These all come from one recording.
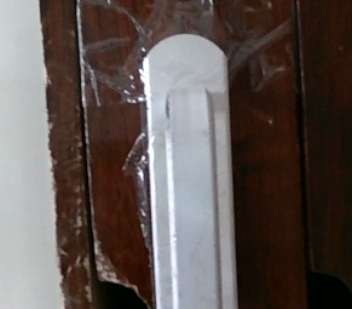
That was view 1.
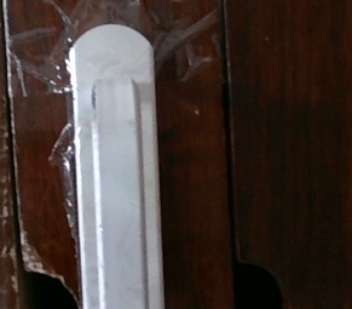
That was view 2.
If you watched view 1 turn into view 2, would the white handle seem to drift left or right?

left

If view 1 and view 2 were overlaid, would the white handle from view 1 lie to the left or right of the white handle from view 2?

right

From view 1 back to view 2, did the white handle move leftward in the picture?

yes

